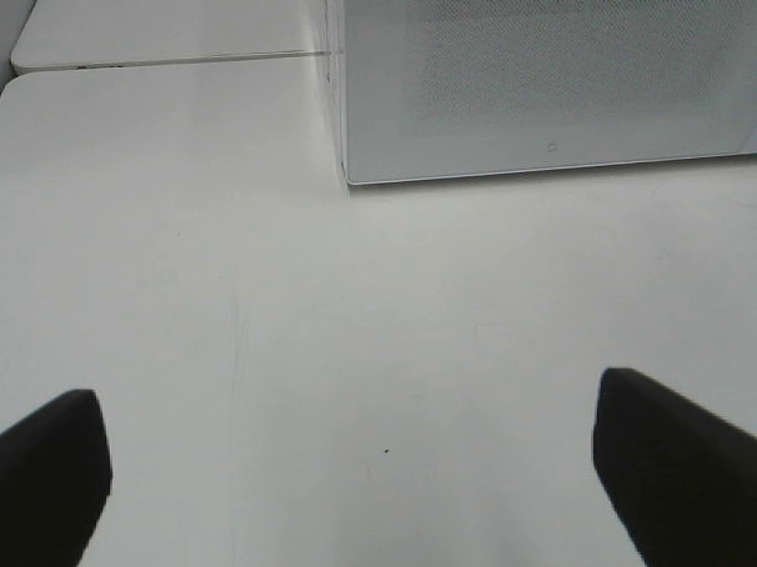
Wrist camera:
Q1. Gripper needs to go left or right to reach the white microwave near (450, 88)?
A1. Right

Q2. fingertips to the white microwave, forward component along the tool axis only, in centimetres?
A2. 38.7 centimetres

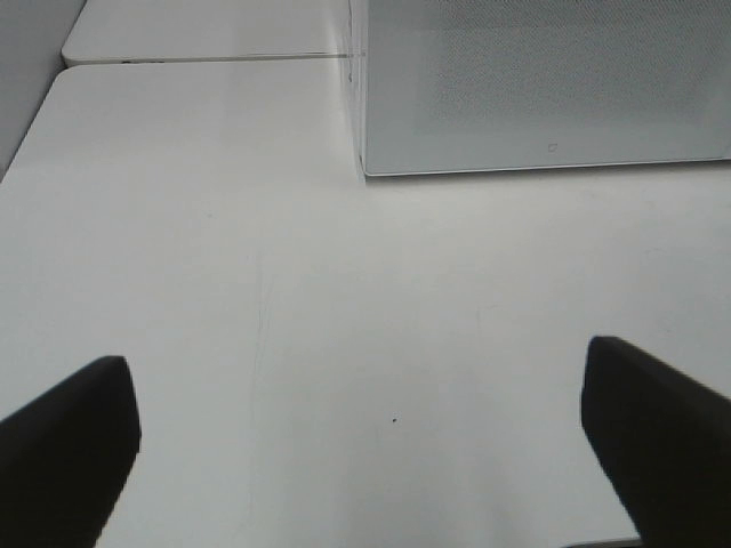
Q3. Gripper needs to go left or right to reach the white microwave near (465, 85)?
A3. Right

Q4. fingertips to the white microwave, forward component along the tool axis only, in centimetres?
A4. 38.3 centimetres

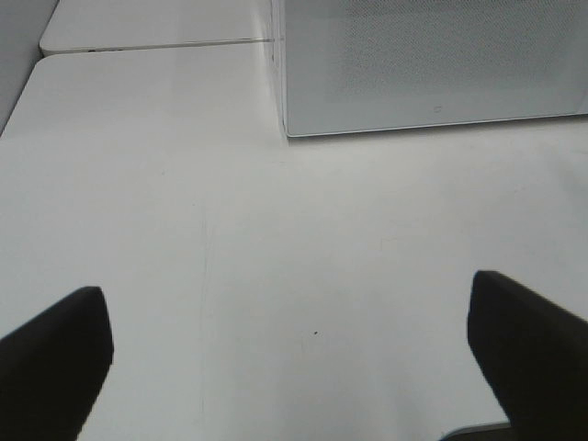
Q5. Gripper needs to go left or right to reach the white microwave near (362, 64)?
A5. Right

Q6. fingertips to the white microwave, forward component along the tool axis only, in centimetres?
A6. 38.5 centimetres

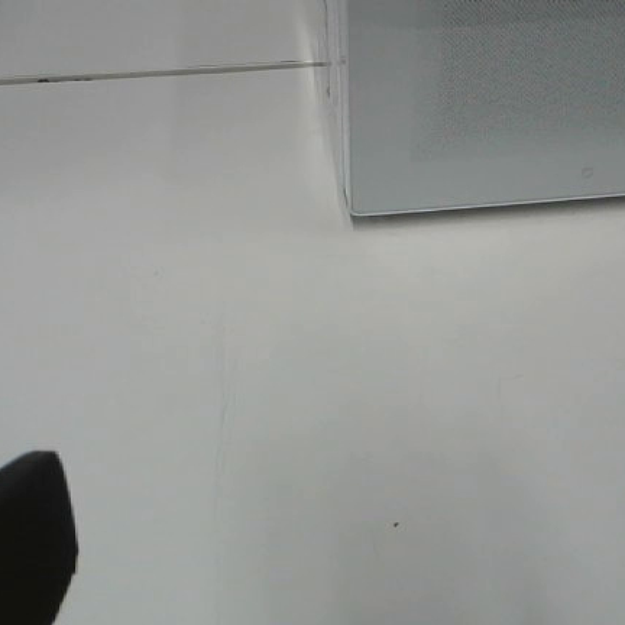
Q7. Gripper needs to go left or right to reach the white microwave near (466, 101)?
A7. Right

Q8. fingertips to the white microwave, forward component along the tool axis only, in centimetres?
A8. 38.4 centimetres

